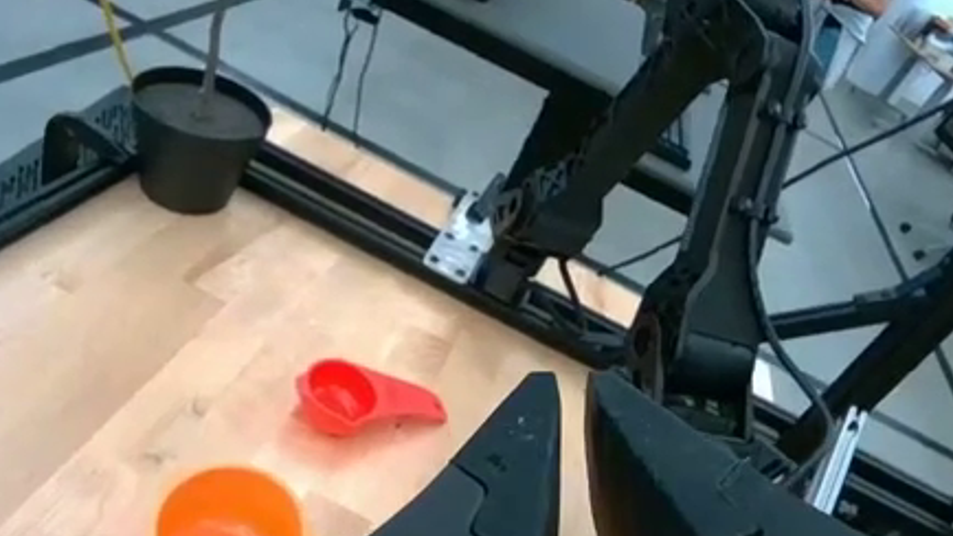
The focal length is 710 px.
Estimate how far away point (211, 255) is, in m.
0.639
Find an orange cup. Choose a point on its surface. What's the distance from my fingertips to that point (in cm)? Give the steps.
Where the fingertips would meet: at (572, 405), depth ≈ 11.0 cm
Orange cup: at (229, 512), depth ≈ 43.0 cm
Ahead = object depth − fingertip depth = 43.0 − 11.0 = 32.0 cm
Right of the fingertips ≈ -17.8 cm
Down from the fingertips ≈ 12.2 cm
Straight-line distance = √(ahead² + right² + down²) = √(32.0² + (-17.8)² + 12.2²) = 38.6 cm
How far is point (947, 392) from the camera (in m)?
3.061
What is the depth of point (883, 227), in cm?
414.4
